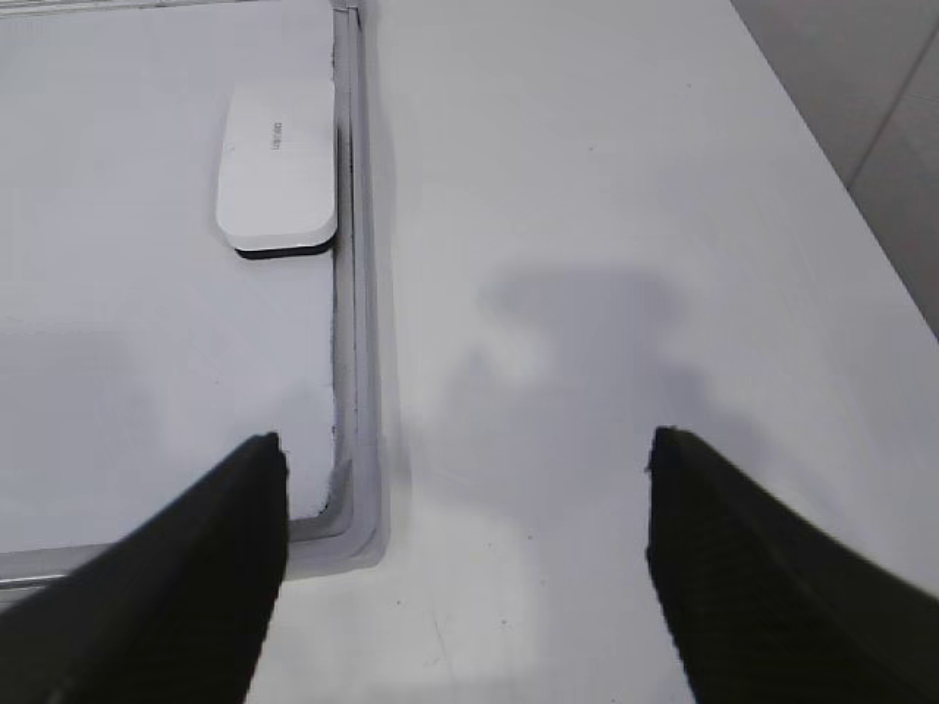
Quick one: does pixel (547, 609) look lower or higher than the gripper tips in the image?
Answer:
Lower
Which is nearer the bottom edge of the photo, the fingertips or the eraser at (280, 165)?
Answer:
The fingertips
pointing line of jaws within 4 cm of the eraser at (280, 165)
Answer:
Nope
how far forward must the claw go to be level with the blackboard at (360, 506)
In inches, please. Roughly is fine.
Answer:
6 in
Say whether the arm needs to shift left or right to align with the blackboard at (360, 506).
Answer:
Left
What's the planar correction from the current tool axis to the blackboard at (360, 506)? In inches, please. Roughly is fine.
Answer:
2 in left and 5 in down
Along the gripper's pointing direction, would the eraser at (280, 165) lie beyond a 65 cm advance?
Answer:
Nope
